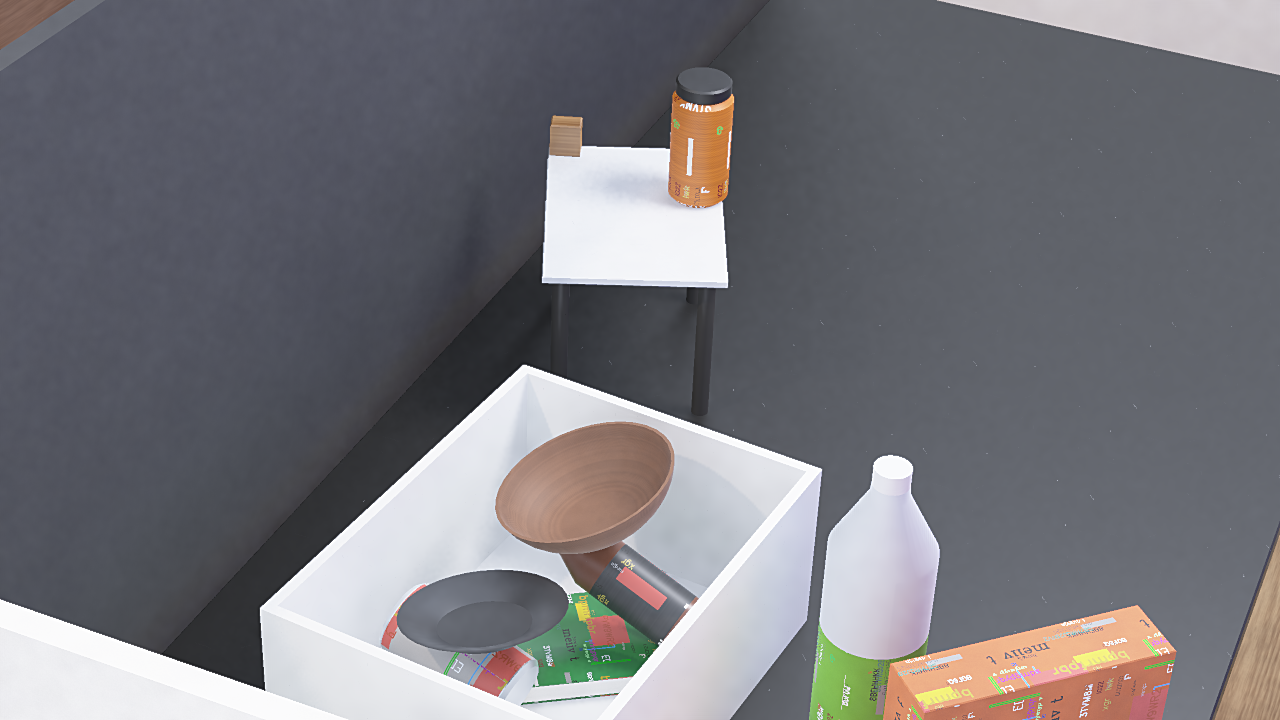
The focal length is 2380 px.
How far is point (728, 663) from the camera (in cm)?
198.9
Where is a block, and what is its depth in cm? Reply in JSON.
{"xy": [566, 136], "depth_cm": 246.9}
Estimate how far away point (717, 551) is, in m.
2.149
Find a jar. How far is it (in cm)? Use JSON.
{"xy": [700, 137], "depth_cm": 235.4}
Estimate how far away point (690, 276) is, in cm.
230.0
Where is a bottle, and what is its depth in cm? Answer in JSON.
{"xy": [873, 597], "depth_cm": 184.1}
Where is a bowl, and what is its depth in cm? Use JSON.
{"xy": [587, 487], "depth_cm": 208.3}
